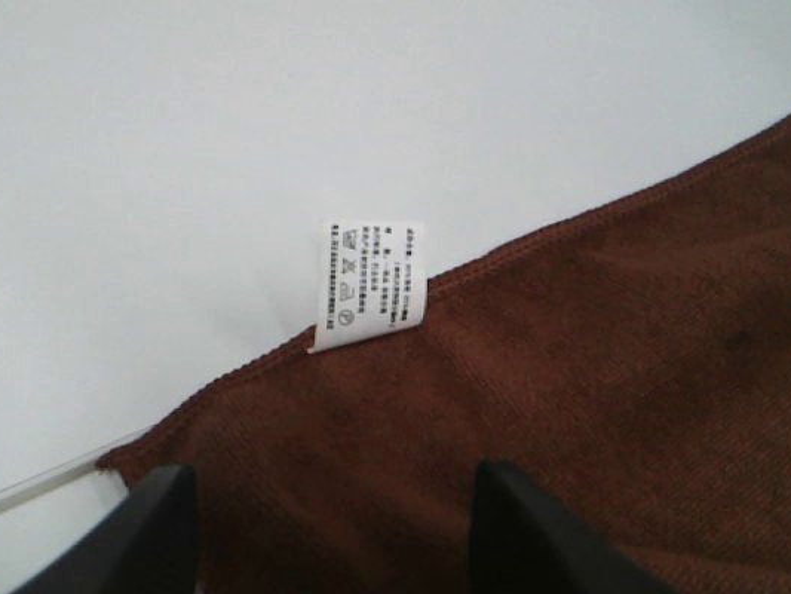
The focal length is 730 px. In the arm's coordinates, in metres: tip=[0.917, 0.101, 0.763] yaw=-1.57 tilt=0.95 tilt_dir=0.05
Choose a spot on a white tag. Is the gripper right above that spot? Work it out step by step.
White tag: at (380, 308)
Going straight down, the gripper lands at: (341, 586)
Offset right in the picture ≈ 0.011 m
Offset up in the picture ≈ 0.073 m
Picture right, in the arm's axes = (cos(yaw), sin(yaw)) = (cos(-1.57), sin(-1.57)) = (0.001, -1.000)
Picture up, in the arm's axes = (-sin(yaw), cos(yaw)) = (1.000, 0.001)
Move = offset right × picture right + offset up × picture up = 0.011 × (0.001, -1.000) + 0.073 × (1.000, 0.001) = (0.073, -0.011) m
New position = tip + move = (0.917, 0.101) + (0.073, -0.011) = (0.990, 0.090) m
Length of the move = √(0.073² + (-0.011)²) = 0.074 m
Lined up (within 0.02 m)? 0.074 ≥ 0.02, so no
